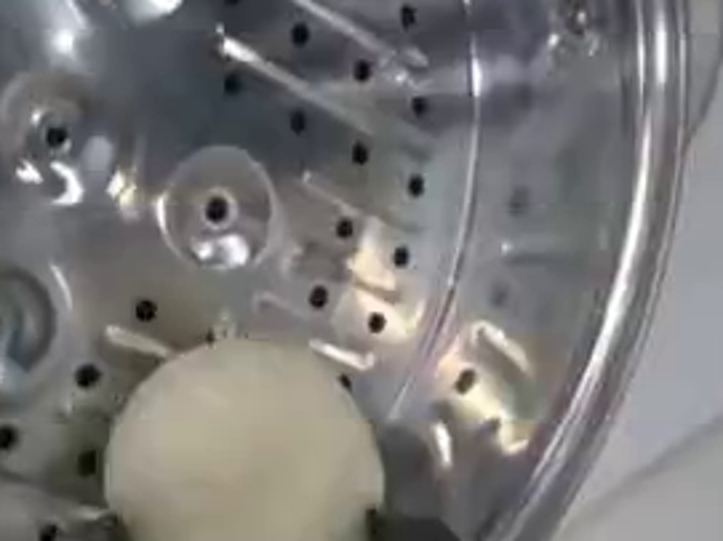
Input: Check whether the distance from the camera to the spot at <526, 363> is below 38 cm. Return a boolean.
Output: true
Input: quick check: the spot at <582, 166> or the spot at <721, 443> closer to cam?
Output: the spot at <582, 166>
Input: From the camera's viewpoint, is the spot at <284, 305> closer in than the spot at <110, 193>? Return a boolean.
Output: false
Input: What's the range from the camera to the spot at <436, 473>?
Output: roughly 25.5 cm
